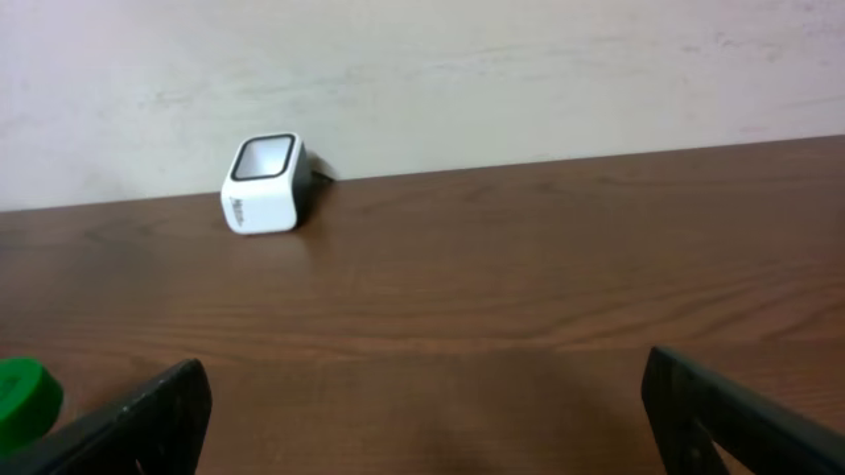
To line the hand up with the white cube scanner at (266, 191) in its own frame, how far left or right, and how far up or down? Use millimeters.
In the gripper's frame, pointing the fingers straight at the white cube scanner at (266, 191) calls for a shift of 172 millimeters to the left and 81 millimeters down.
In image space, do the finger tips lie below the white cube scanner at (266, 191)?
Yes.
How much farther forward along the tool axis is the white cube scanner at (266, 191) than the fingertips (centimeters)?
I'd say 37.8 centimeters.
